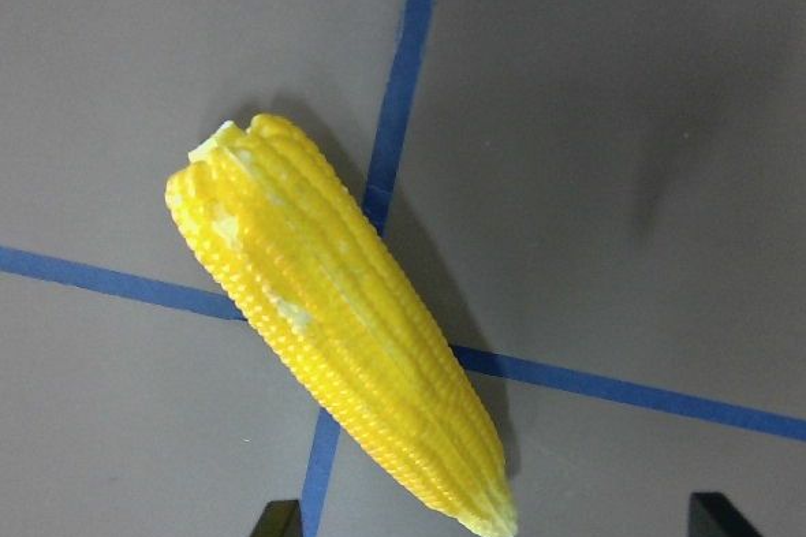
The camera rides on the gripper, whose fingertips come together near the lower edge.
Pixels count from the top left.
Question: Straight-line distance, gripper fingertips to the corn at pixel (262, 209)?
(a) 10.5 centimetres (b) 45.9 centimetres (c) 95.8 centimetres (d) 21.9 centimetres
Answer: a

